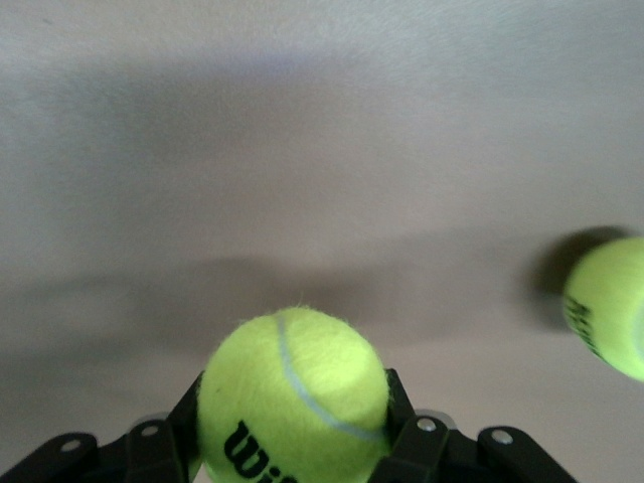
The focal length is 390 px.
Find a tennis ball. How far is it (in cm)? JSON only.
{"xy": [294, 392], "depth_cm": 10.9}
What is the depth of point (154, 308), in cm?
20.7
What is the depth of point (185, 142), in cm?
17.2
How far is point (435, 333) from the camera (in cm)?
22.4
